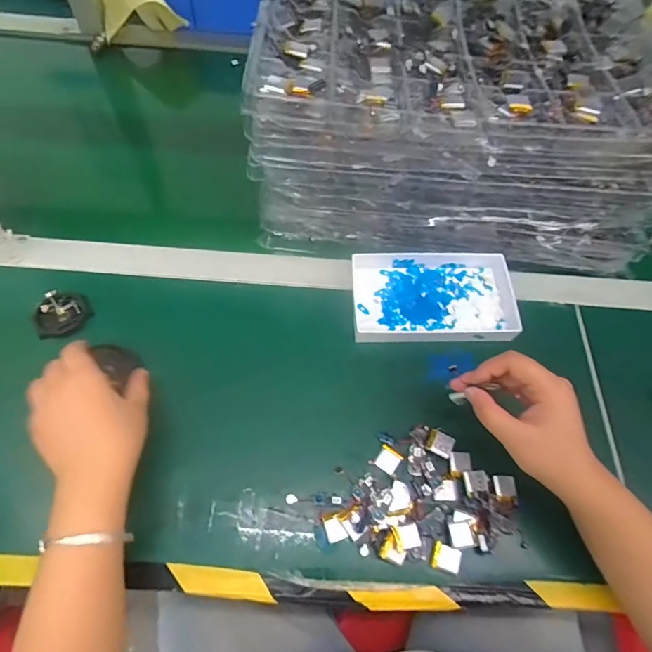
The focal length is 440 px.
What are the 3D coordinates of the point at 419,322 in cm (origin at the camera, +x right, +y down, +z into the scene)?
(10.4, -0.4, 48.5)

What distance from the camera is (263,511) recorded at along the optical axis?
38.8cm

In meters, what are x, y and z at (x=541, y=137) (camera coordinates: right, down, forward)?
(0.198, -0.173, 0.403)

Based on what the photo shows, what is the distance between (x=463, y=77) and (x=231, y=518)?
0.481 meters

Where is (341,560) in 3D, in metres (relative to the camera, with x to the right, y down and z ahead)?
(0.013, 0.198, 0.371)

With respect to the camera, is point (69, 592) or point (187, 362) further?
point (187, 362)

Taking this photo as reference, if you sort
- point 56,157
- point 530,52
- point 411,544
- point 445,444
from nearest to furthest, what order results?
point 411,544, point 445,444, point 530,52, point 56,157

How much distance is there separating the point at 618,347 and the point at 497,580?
14.77 inches

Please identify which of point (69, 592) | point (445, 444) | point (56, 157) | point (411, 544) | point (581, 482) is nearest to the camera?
point (69, 592)

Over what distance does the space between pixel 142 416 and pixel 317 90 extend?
1.080 feet

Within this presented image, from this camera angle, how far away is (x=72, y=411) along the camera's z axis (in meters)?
0.357

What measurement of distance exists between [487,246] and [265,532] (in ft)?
1.295

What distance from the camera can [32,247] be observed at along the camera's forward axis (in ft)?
1.662

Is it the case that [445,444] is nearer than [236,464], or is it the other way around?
[445,444]

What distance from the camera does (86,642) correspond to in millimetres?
284

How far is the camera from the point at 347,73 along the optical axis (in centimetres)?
43.0

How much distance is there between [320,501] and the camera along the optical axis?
39.0 centimetres

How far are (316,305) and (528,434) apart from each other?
24.4 centimetres

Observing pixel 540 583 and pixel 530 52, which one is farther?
pixel 530 52

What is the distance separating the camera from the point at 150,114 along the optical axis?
840 mm

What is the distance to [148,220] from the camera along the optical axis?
937 millimetres

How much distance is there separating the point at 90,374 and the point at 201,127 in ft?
2.123

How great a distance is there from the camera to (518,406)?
360 millimetres
